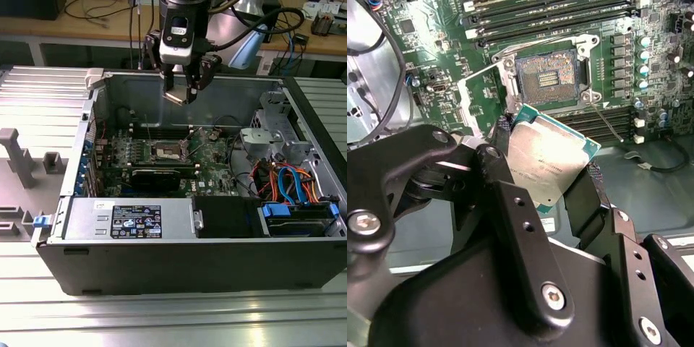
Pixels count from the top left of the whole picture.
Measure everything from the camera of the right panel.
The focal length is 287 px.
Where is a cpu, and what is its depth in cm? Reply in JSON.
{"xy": [548, 163], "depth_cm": 14.7}
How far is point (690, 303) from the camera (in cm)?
8.9
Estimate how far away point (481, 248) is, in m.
0.075
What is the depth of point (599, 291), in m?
0.080
